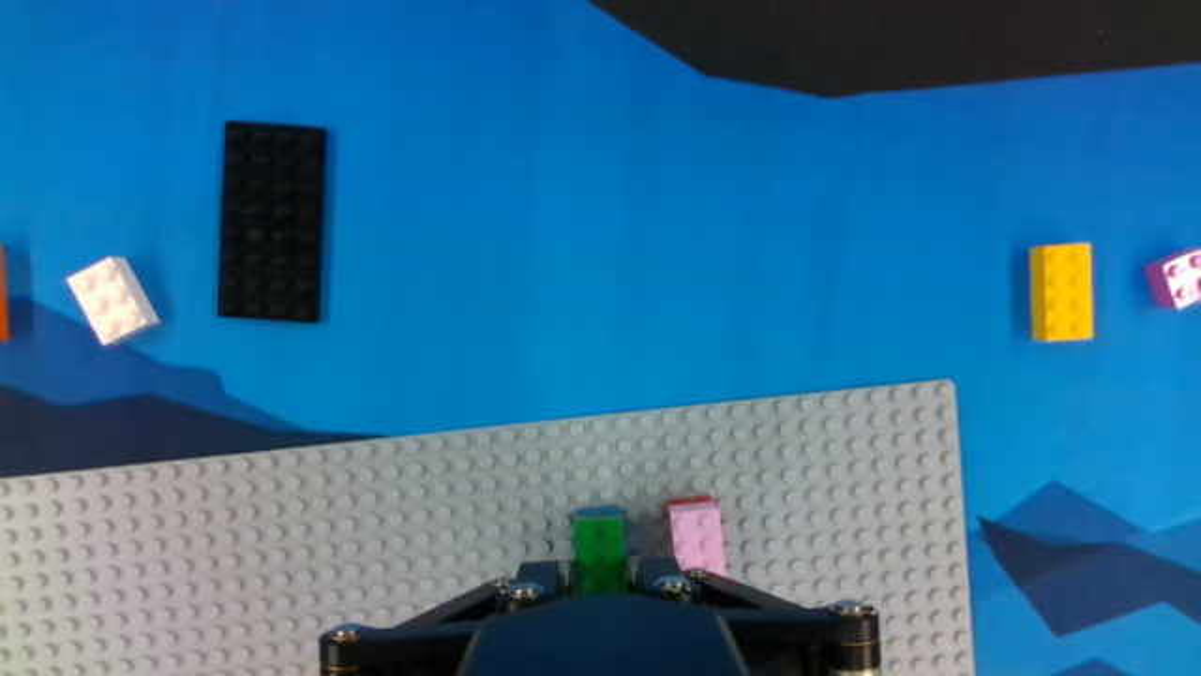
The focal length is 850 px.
If a gripper meant to grasp the rightmost of the small white brick seen at x=113, y=299 or the yellow oblong brick seen at x=1061, y=291 in the image slipped onto the other one, which did it end up grasping?
Answer:
The small white brick
Put a dot at the midpoint of the small pink plastic brick seen at x=695, y=537 and the yellow oblong brick seen at x=1061, y=291: is the yellow oblong brick seen at x=1061, y=291 to the dot's left or right?
Answer:
Right
Numbering the items starting from the image's right edge, which gets number 1, the small white brick seen at x=113, y=299 or the small pink plastic brick seen at x=695, y=537?
Answer:
The small pink plastic brick
Trimming the picture strip by strip from its bottom, does the yellow oblong brick seen at x=1061, y=291 survive longer than the small pink plastic brick seen at x=695, y=537?
Answer:
Yes
If a horizontal line swept up the image from its bottom edge, which would it touch first, the small white brick seen at x=113, y=299 or the small pink plastic brick seen at x=695, y=537?
Answer:
The small pink plastic brick
If the left and right halves of the photo were swapped, would the flat black studded plate seen at x=276, y=222 end up in the right half?
Answer:
Yes
